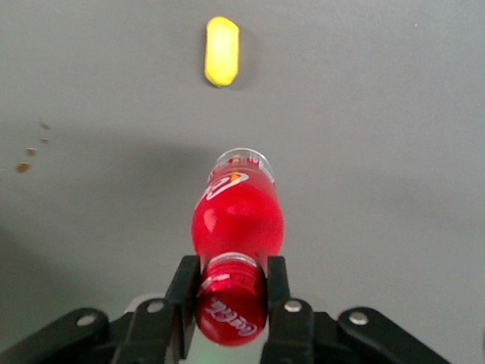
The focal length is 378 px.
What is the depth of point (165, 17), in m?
0.48
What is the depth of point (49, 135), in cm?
51.9
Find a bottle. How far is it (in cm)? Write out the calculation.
Location: (237, 215)
Endpoints: (194, 247), (281, 247)
Apparent size = 281 - 194 = 87 px
Actual size ≈ 4.4 cm
Distance from the camera = focal length × actual size / apparent size = 378 × 4.4 / 87 = 19.1 cm
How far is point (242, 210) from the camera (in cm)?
18.1
